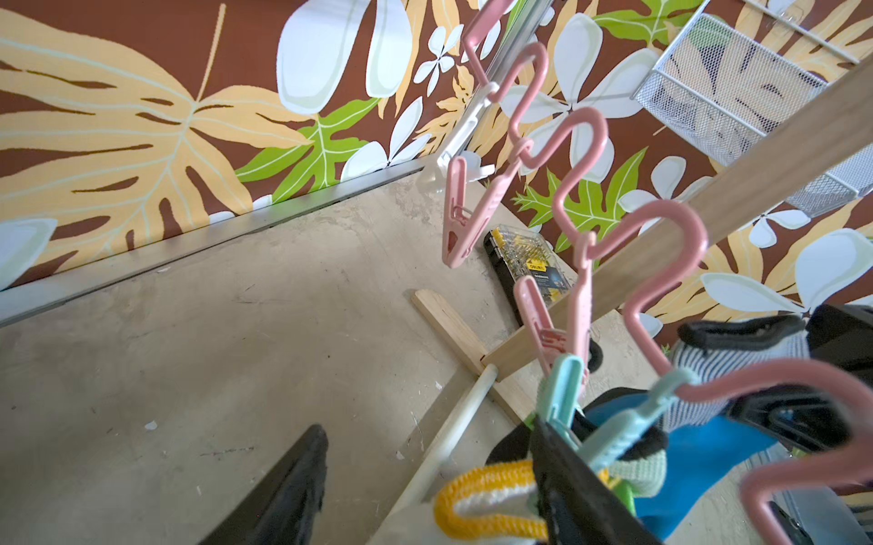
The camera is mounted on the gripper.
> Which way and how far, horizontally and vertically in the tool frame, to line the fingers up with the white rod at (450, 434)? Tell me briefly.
You'd move 1.4 cm right and 15.2 cm down.
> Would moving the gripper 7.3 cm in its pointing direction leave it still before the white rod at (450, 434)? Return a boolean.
True
